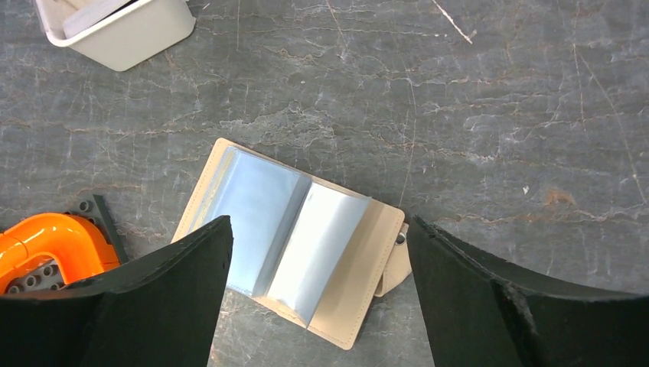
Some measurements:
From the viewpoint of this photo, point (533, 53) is 0.253 meters away.
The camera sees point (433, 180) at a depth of 0.247 meters.
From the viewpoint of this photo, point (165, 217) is 0.270 meters away.
